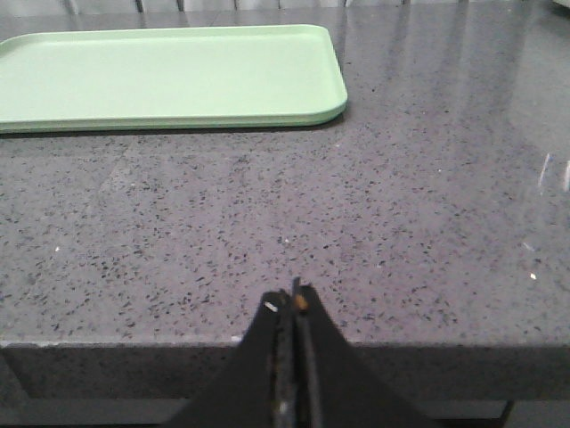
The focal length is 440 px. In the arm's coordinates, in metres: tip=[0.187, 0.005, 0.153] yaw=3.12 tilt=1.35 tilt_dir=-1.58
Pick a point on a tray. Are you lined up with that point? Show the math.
Tray: pixel (170, 75)
Spot straight below the gripper: (303, 425)
Gap right in the picture ≈ -0.113 m
Gap up in the picture ≈ 0.344 m
Picture right, in the arm's axes = (cos(yaw), sin(yaw)) = (cos(3.12), sin(3.12)) = (-1.000, 0.022)
Picture up, in the arm's axes = (-sin(yaw), cos(yaw)) = (-0.022, -1.000)
Move = gap right × picture right + gap up × picture up = -0.113 × (-1.000, 0.022) + 0.344 × (-0.022, -1.000) = (0.105, -0.346) m
New position = tip + move = (0.187, 0.005) + (0.105, -0.346) = (0.292, -0.341) m
Distance to move = √(0.105² + (-0.346)²) = 0.362 m
Lined up (within 0.02 m)? 0.362 ≥ 0.02, so no
